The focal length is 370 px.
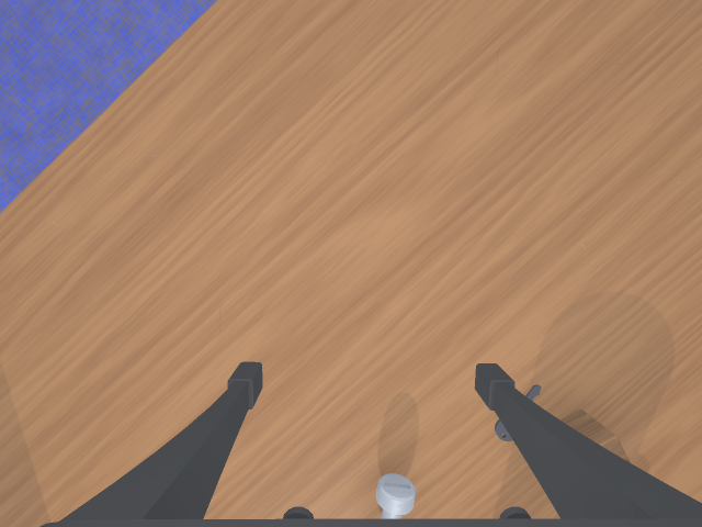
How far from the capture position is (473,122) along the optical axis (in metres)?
0.28

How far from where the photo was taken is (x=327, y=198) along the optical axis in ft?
0.92

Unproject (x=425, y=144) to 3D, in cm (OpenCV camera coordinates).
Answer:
(5.6, -9.0, 27.9)

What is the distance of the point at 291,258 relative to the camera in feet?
0.93

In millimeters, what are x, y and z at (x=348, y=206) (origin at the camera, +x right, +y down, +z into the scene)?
(-2, -43, 281)

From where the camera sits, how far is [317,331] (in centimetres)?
29.1

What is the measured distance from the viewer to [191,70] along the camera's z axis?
0.27 m

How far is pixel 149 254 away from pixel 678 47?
432 mm

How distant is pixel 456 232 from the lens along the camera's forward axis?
0.29 m

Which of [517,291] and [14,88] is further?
[14,88]

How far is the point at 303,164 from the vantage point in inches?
10.87

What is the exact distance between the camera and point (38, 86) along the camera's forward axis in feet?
2.77

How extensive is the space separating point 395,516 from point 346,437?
6.9 cm

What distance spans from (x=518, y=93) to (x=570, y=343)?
20.3 cm

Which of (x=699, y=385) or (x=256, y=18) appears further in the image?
(x=699, y=385)

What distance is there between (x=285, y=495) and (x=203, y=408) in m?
0.10

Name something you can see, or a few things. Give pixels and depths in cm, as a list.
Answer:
- bolt (395, 495): 28.0 cm

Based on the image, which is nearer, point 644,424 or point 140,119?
point 140,119
